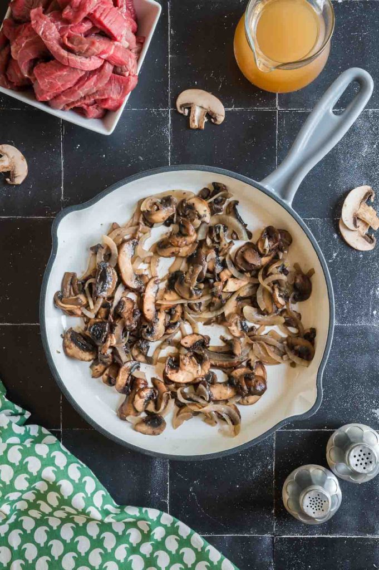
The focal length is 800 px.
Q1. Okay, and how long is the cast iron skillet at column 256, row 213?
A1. 38.6cm

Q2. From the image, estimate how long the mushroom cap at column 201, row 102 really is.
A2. 4.3cm

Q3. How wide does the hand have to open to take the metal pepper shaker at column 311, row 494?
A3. 5.3cm

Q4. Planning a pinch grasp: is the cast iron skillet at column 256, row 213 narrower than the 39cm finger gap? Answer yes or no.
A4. yes

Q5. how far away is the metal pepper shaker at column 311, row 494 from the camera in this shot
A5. 71.4cm

